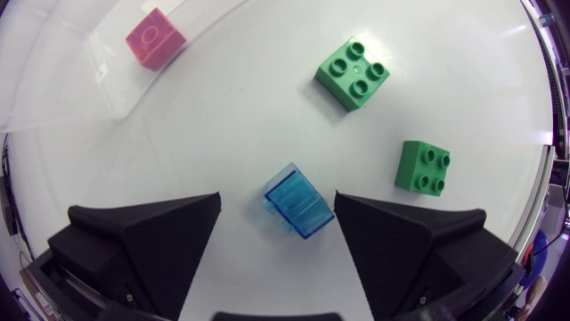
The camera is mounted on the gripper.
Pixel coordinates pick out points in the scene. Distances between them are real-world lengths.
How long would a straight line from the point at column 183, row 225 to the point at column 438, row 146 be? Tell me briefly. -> About 170 millimeters, straight-line.
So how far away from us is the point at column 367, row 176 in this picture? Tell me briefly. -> 120 millimeters, roughly.
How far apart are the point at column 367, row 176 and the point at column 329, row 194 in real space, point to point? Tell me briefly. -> Close to 27 millimeters.
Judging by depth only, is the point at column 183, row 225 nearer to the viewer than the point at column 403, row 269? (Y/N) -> N
